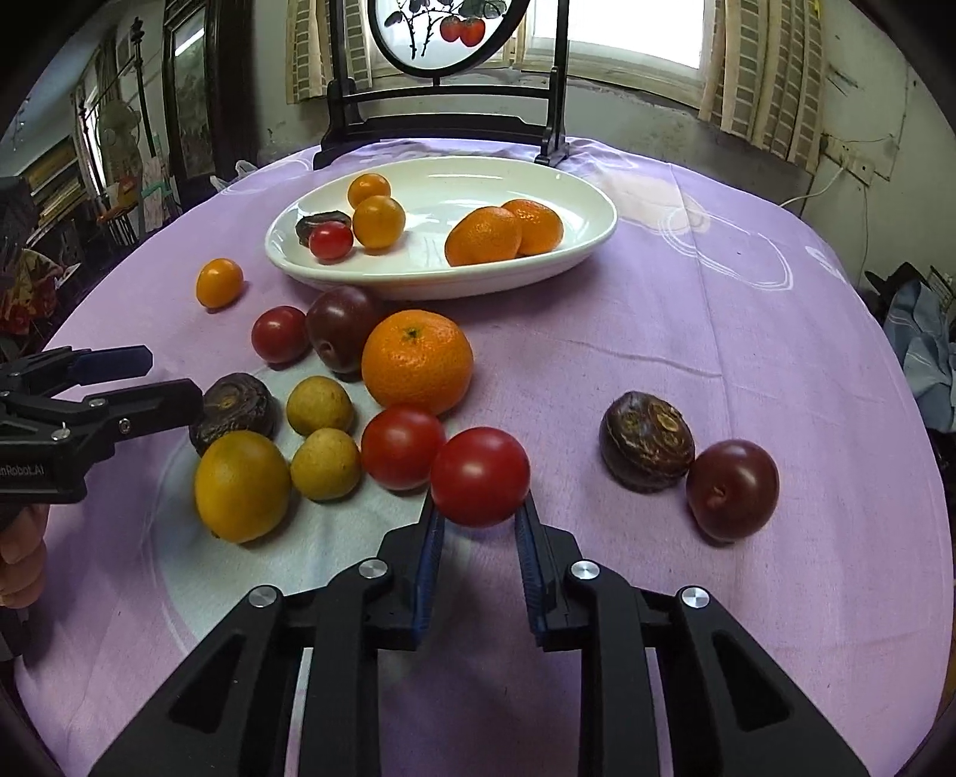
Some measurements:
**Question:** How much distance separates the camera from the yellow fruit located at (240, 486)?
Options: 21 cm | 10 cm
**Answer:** 10 cm

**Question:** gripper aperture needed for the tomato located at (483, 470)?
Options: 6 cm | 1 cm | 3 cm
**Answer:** 3 cm

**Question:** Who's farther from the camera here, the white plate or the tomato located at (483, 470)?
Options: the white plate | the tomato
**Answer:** the white plate

